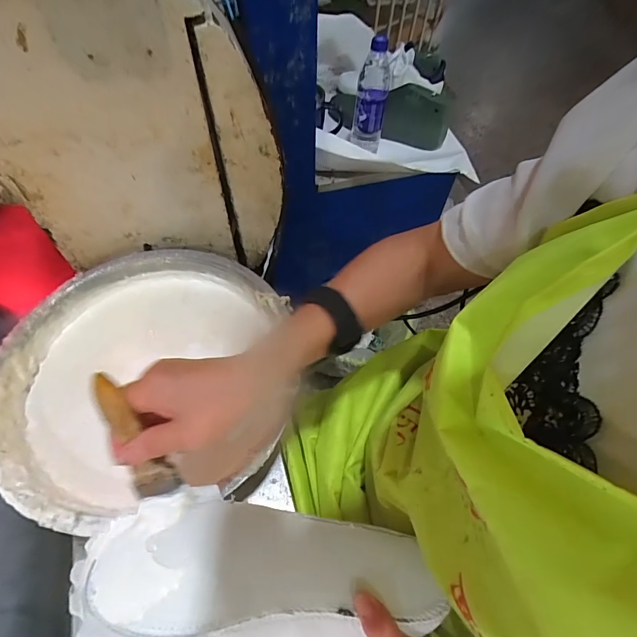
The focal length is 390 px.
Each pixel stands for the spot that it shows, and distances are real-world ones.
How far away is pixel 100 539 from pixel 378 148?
838mm

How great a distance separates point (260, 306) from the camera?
50.6 cm

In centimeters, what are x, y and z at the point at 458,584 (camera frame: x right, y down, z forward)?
(9.0, 17.1, 25.1)

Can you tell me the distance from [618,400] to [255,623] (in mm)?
274

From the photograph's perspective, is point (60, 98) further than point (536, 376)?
Yes

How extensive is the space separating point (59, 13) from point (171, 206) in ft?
0.696

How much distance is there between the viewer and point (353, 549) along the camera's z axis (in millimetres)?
328

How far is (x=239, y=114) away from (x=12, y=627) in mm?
592

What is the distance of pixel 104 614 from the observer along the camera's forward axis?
0.269m

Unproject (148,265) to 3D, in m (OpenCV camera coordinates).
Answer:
(-0.227, -0.071, 0.523)

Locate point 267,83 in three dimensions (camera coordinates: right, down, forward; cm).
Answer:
(-8.0, -36.6, 60.9)

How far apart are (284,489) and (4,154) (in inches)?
18.12

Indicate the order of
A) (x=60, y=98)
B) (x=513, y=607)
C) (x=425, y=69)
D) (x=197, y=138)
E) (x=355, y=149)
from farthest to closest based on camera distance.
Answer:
1. (x=425, y=69)
2. (x=355, y=149)
3. (x=197, y=138)
4. (x=60, y=98)
5. (x=513, y=607)

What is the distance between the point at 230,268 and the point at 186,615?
1.202ft

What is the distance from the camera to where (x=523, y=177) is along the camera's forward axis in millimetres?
276

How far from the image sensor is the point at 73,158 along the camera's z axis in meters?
0.412

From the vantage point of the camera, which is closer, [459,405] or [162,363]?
[459,405]

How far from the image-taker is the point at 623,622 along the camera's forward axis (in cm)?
14.6

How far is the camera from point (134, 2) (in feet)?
1.063

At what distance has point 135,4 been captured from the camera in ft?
1.067

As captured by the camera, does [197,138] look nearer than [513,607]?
No

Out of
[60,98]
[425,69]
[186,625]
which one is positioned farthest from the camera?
[425,69]

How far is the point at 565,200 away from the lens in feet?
0.731
